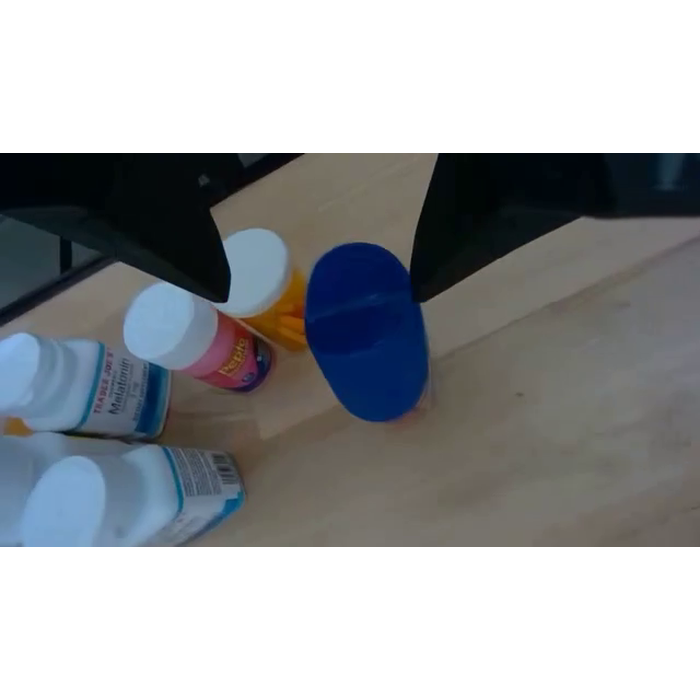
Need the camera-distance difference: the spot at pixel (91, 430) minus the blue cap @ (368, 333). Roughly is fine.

Estimated 8 cm.

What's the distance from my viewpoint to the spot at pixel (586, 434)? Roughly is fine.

Roughly 16 cm from the viewpoint.

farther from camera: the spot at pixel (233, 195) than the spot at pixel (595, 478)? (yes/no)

Yes.

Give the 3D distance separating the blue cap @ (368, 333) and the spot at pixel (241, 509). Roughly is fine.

~15 cm

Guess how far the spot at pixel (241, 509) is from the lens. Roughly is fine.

It's 20 cm away.

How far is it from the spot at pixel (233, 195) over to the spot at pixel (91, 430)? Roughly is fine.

Somewhere around 20 cm.

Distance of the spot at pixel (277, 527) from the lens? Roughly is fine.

Its depth is about 19 cm.

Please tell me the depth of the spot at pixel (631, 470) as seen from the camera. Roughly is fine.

It's about 15 cm away.

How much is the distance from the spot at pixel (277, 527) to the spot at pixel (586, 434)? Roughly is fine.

Best guess: 16 cm.

